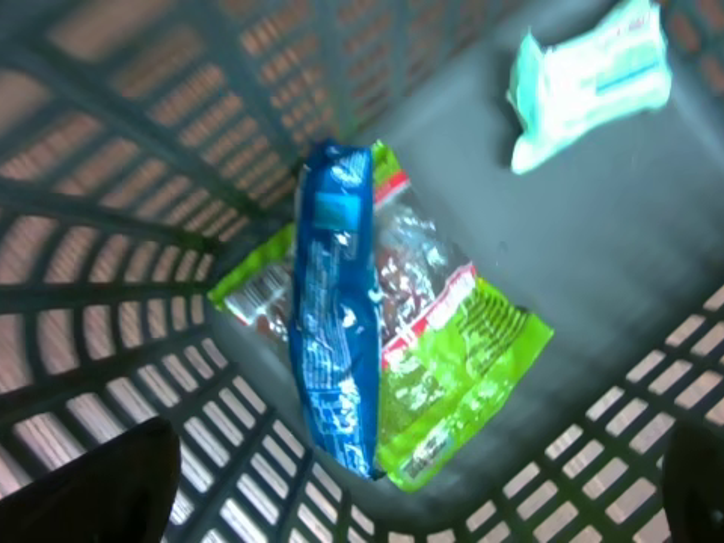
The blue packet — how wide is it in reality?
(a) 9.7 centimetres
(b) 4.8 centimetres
b
